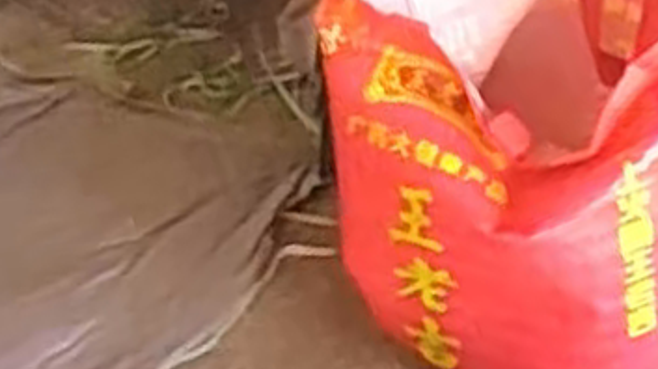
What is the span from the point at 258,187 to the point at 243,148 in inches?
3.11

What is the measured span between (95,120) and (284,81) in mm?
213

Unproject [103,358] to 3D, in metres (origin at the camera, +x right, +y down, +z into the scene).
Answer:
(-0.189, 0.145, 1.169)

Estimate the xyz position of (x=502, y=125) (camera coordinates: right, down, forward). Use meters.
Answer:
(0.128, -0.043, 1.020)

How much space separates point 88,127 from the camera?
1473 millimetres

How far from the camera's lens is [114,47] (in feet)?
5.404

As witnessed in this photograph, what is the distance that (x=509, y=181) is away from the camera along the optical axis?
102.2 cm

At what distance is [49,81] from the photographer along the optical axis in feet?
5.050

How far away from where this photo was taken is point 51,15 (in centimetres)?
166.0

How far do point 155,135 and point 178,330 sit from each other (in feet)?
1.084

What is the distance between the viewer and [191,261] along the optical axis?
1.294 meters

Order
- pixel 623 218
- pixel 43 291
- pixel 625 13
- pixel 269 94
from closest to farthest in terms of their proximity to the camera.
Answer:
pixel 623 218
pixel 625 13
pixel 43 291
pixel 269 94

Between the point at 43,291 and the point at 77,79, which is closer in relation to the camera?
the point at 43,291

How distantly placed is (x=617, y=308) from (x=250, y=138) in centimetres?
53.0

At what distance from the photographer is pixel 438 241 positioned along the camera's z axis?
103.8 centimetres

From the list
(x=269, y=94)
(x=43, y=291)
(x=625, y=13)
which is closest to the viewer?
(x=625, y=13)

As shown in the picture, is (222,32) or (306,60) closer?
(306,60)

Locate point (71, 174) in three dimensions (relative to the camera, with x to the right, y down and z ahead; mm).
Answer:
(-260, -11, 1403)

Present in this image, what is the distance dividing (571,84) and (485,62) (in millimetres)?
73

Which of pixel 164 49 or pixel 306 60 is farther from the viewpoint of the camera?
pixel 164 49

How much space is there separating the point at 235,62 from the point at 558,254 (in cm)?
66.0

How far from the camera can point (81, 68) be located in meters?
1.589

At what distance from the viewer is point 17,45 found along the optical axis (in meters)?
1.645
